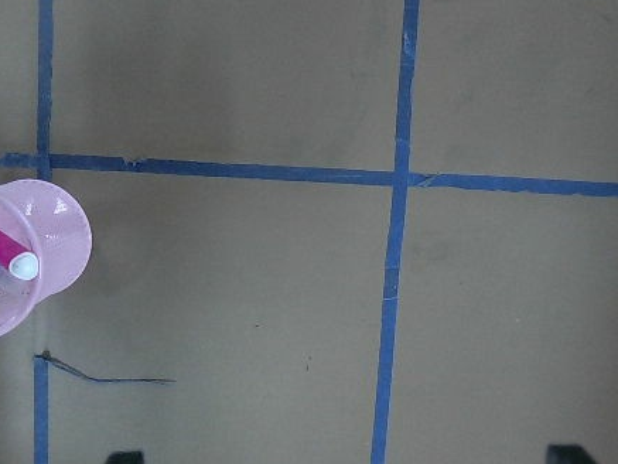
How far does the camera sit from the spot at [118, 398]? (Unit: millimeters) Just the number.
475
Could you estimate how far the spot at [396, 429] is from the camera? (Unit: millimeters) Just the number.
482
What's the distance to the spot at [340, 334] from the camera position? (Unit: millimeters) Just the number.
471
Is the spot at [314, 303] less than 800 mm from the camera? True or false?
true
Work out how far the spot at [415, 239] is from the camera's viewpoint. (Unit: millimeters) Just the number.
462
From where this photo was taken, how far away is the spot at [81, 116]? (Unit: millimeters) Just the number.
445
